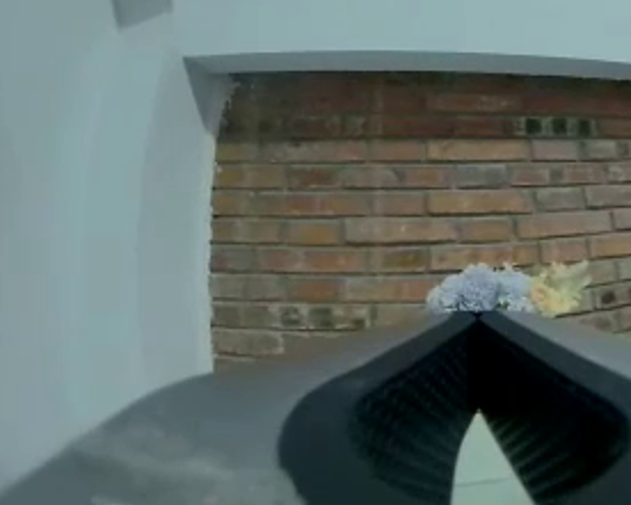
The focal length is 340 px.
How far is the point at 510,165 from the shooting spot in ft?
2.07

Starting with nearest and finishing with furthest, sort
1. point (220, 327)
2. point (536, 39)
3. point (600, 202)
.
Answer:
point (536, 39)
point (600, 202)
point (220, 327)

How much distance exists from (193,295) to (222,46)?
493 mm

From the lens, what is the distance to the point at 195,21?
2.082ft

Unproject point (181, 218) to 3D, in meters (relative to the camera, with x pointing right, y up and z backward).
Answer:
(-0.266, 0.057, -0.734)

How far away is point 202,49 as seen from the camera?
63.9 cm

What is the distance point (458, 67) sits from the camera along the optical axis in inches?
22.44

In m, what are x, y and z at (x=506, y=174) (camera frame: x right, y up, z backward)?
(0.391, 0.148, -0.635)

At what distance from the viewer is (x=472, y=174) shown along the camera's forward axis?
0.66 m

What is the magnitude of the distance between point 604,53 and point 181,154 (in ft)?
2.92

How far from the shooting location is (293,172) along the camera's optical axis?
755mm

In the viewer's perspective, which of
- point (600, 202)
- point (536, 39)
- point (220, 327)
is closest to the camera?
point (536, 39)

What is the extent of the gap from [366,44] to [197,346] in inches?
27.16

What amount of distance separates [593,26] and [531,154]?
0.32 meters

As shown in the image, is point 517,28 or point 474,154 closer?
point 517,28

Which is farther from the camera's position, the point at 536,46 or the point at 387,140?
the point at 387,140

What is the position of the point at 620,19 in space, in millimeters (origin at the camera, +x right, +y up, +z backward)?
(606, 462, -400)

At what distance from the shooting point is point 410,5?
1.725 ft

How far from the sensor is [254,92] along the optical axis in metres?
0.77

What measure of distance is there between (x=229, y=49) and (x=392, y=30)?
12.58 inches

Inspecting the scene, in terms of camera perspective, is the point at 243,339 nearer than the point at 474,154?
No

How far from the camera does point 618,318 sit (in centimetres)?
58.8

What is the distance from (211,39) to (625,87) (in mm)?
965
